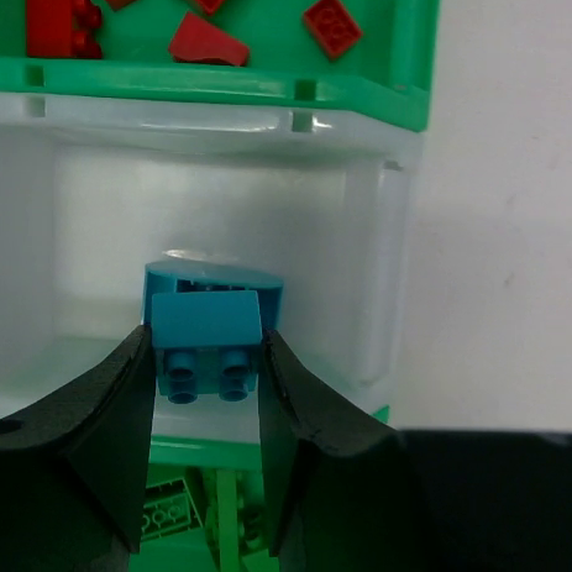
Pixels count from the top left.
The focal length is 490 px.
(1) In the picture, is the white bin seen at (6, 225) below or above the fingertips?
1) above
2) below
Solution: 1
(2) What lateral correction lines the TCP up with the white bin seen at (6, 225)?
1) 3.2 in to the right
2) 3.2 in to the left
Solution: 2
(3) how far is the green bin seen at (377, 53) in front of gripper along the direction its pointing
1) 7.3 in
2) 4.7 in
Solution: 2
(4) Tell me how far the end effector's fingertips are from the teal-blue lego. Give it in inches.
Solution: 0.4 in
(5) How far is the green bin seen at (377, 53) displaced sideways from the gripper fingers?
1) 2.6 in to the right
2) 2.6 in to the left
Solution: 1
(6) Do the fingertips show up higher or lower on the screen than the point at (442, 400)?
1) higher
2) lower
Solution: 1
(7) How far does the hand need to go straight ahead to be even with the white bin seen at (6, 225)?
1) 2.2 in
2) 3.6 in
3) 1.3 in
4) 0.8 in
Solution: 1
